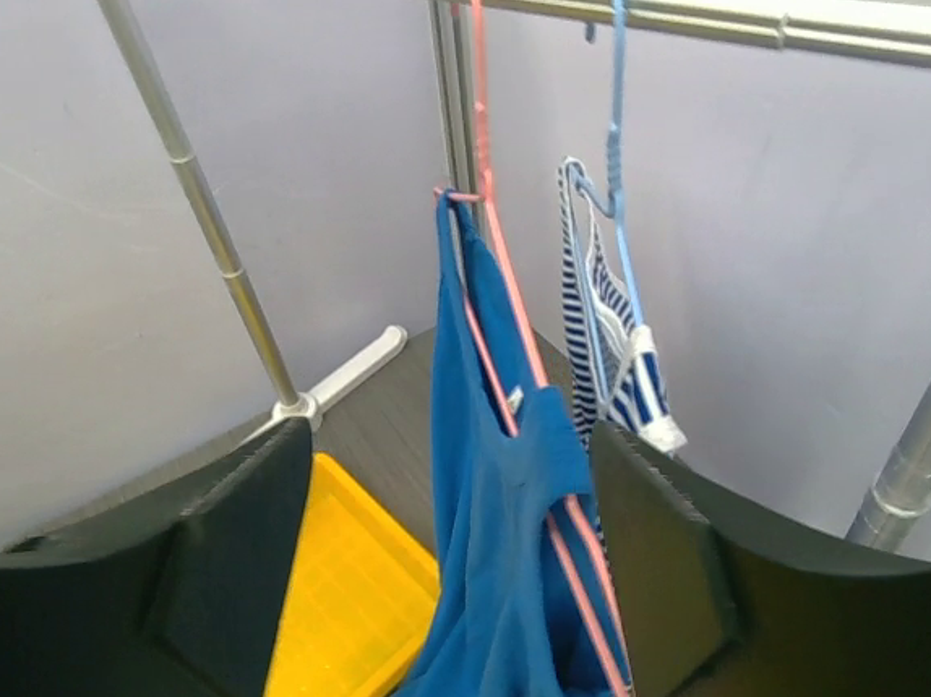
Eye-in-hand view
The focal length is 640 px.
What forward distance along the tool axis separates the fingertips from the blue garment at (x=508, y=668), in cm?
2.3
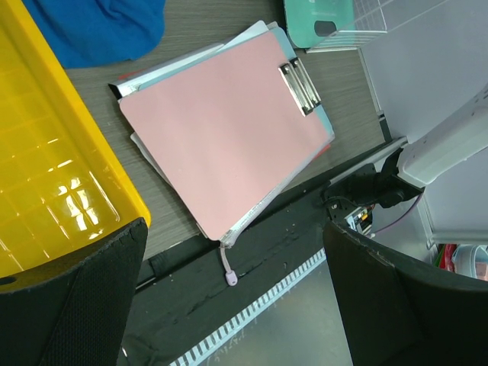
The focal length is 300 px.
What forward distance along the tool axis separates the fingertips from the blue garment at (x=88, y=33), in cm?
26.6
